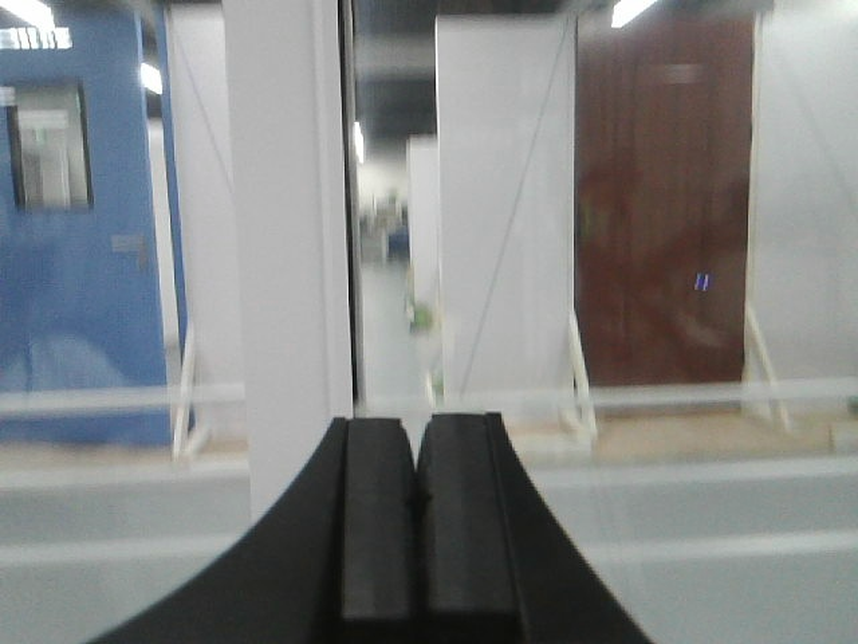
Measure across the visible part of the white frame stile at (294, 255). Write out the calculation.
True span: about 7.6 cm
Opposite edges: (239, 259), (348, 253)
Span in pixels = sqrt((348 - 239)^2 + (259 - 253)^2) = 109 px
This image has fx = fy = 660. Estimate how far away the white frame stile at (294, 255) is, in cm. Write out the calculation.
Distance = focal length * true span / span in pixels = 660 * 7.6 / 109 = 46.0 cm
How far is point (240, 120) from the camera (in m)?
0.438
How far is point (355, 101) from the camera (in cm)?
49.1
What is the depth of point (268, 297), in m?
0.467
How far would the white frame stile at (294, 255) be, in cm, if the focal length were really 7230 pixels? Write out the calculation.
Distance = focal length * true span / span in pixels = 7230 * 7.6 / 109 = 504.1 cm
